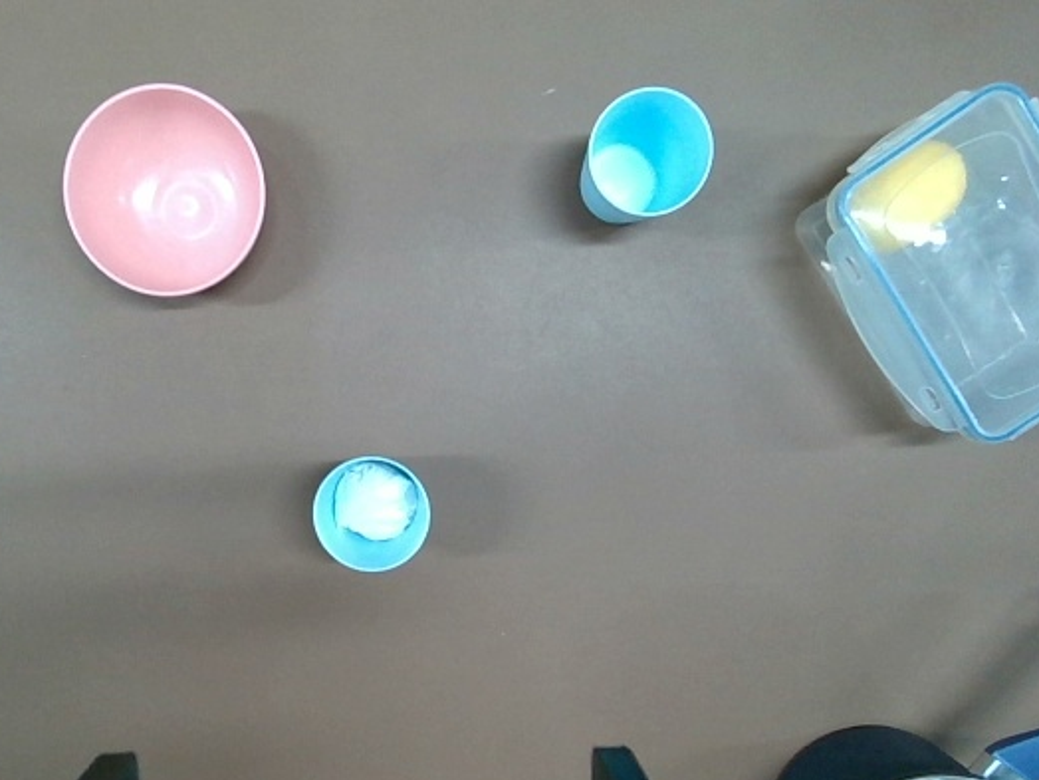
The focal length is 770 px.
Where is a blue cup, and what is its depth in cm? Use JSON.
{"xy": [649, 149], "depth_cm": 53.4}
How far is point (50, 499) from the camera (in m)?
0.591
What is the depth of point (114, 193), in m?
0.530
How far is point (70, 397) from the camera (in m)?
0.580
